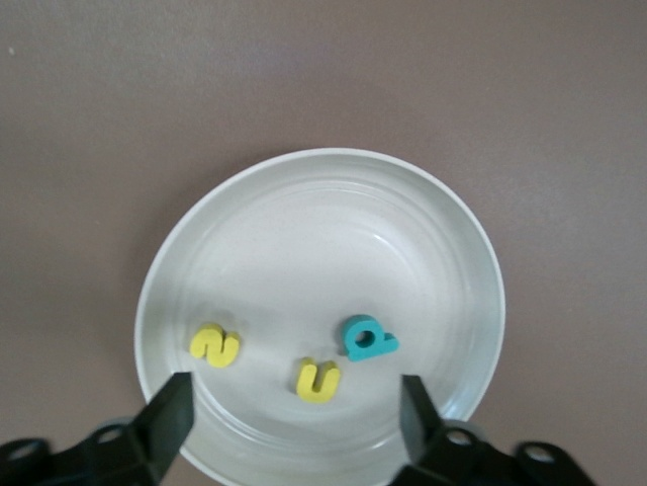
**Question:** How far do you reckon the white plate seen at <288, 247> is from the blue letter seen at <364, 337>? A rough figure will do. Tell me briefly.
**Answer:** Just about 7 centimetres.

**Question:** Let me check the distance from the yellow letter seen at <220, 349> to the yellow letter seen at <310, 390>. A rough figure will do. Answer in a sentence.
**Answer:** I'd say 6 centimetres.

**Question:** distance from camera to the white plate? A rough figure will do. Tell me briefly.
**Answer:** Maybe 21 centimetres.

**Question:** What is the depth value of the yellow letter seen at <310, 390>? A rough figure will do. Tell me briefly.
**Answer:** Depth: 23 centimetres.

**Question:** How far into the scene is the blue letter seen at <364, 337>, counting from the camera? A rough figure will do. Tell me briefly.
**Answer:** Roughly 23 centimetres.

